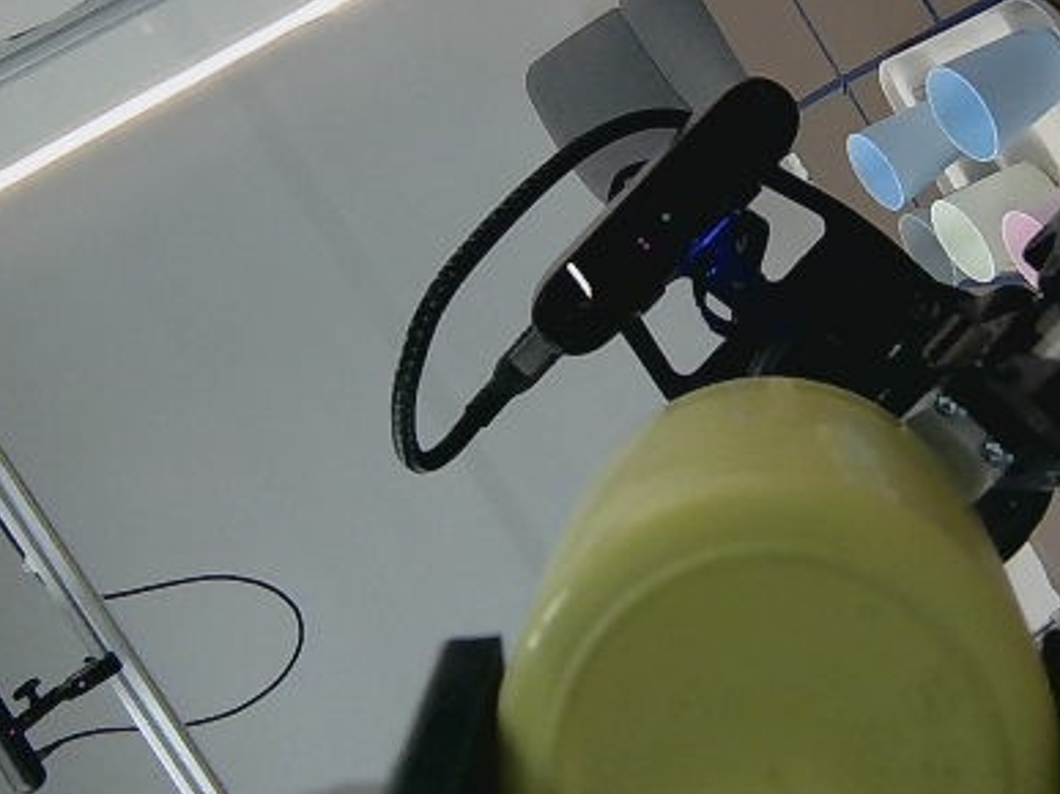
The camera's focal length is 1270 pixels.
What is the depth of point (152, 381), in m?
2.435
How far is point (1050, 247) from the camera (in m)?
0.254
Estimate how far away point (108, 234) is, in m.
2.419
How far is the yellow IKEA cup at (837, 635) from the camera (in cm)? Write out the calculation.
Actual span ≈ 5.4 cm
Edges: (521, 635), (1028, 635)
Span in pixels = 1028 − 521 = 507 px
Distance = focal length × actual span ÷ span in pixels = 1270 × 5.4 ÷ 507 = 13.5 cm
